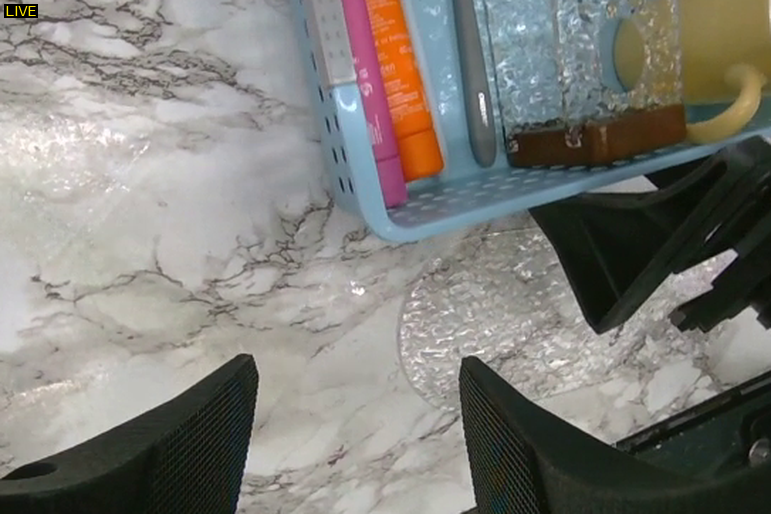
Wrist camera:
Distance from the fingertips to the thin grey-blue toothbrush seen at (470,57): two hundred five millimetres.
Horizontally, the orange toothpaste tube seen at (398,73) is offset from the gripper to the right.
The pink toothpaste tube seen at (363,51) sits one hundred sixty-one millimetres from the gripper's fingertips.
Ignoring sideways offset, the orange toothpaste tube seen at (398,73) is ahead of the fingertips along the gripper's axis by one hundred sixty-eight millimetres.
